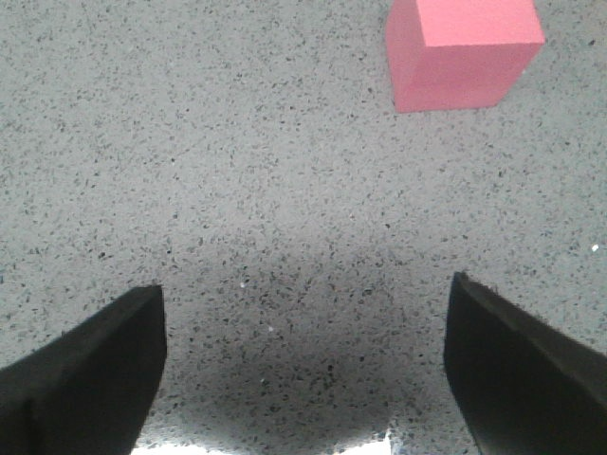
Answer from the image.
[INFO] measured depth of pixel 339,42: 289 mm
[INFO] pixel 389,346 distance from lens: 227 mm
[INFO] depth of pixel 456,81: 248 mm
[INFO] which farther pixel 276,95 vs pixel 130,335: pixel 276,95
